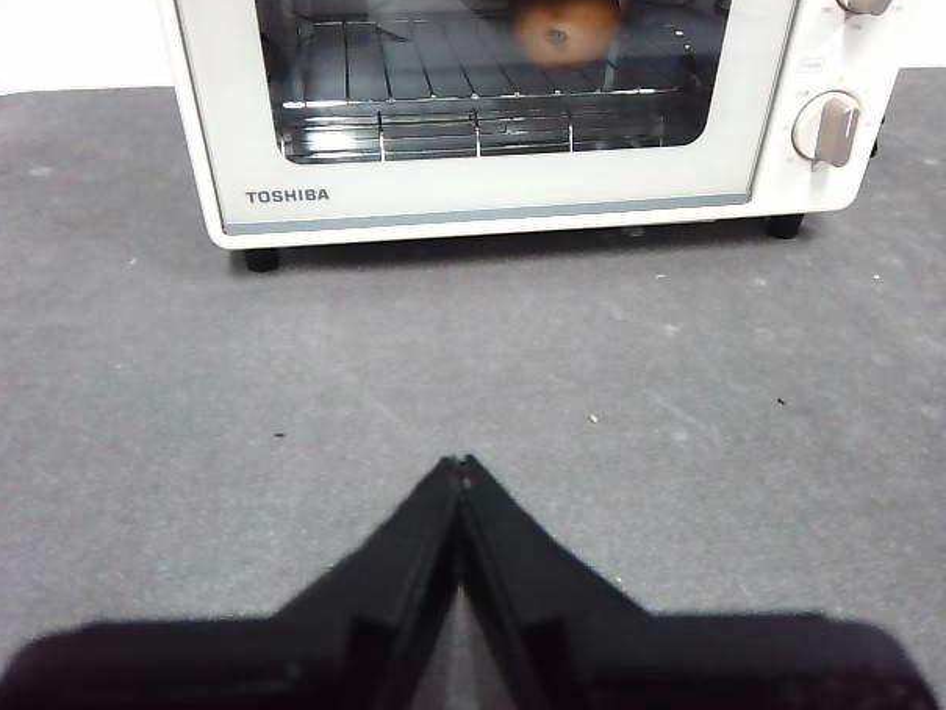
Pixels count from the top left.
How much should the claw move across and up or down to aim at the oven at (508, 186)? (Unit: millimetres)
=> 27 mm right, 12 mm up
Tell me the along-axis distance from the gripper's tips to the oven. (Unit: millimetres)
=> about 281 mm
